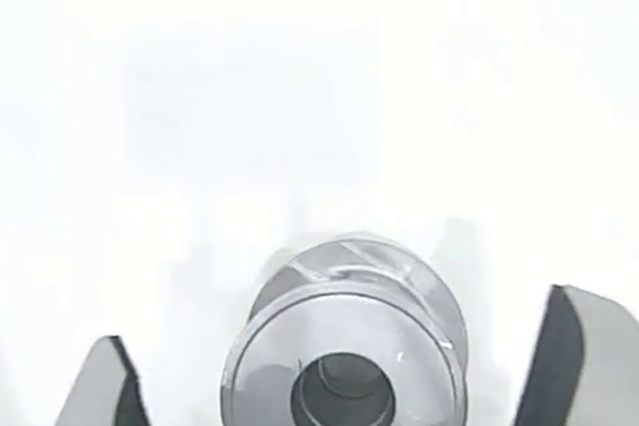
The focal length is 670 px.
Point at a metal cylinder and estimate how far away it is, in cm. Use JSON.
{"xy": [345, 368], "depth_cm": 13.4}
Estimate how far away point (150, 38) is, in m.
0.174
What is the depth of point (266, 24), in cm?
17.2
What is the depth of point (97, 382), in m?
0.104
